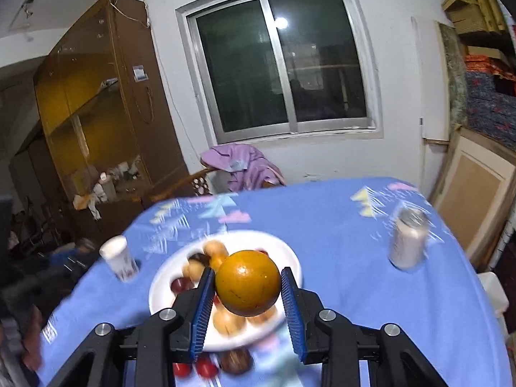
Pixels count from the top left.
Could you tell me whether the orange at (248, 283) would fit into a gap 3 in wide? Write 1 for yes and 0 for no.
1
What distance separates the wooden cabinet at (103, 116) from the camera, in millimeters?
1389 mm
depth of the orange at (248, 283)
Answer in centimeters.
10.6 cm
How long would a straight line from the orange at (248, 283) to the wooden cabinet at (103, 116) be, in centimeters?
194.7 cm
